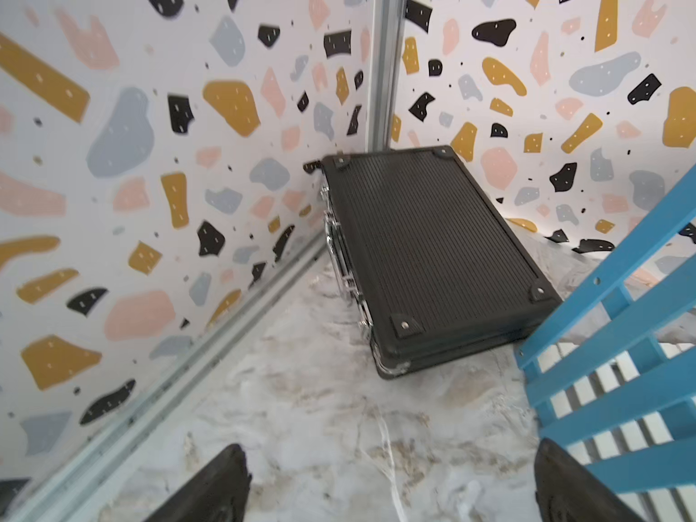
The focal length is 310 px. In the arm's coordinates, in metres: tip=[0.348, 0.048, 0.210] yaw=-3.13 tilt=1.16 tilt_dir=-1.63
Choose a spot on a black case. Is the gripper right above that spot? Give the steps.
Black case: pixel (431, 264)
Where the gripper would land: (353, 512)
Offset right in the picture ≈ 0.065 m
Offset up in the picture ≈ 0.199 m
Picture right, in the arm's axes = (cos(yaw), sin(yaw)) = (cos(-3.13), sin(-3.13)) = (-1.000, -0.012)
Picture up, in the arm's axes = (-sin(yaw), cos(yaw)) = (0.012, -1.000)
Move = offset right × picture right + offset up × picture up = 0.065 × (-1.000, -0.012) + 0.199 × (0.012, -1.000) = (-0.063, -0.200) m
New position = tip + move = (0.348, 0.048) + (-0.063, -0.200) = (0.285, -0.152) m
Distance to move = √((-0.063)² + (-0.200)²) = 0.210 m
Lined up (within 0.02 m)? 0.210 ≥ 0.02, so no
